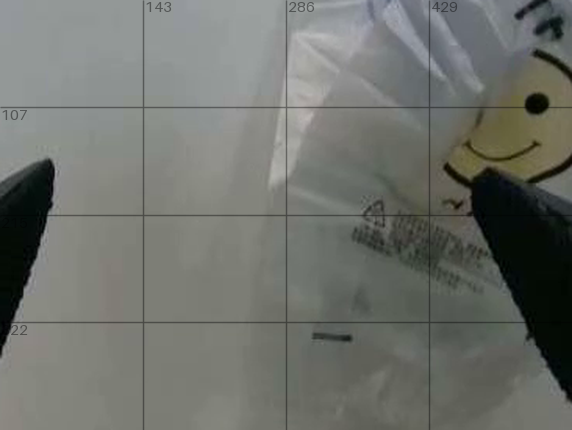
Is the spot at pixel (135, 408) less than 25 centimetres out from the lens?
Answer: No.
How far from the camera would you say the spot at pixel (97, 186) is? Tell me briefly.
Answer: Somewhere near 46.5 centimetres.
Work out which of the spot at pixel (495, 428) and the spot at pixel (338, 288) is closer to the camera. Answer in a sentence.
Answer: The spot at pixel (338, 288) is in front.
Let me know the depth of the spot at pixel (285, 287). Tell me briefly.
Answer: About 49.5 centimetres from the camera.
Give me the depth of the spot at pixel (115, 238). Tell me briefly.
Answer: 48.1 centimetres, roughly.
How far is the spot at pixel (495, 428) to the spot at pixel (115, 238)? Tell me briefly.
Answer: ~41.6 centimetres
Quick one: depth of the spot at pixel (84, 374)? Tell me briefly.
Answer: 50.7 centimetres.
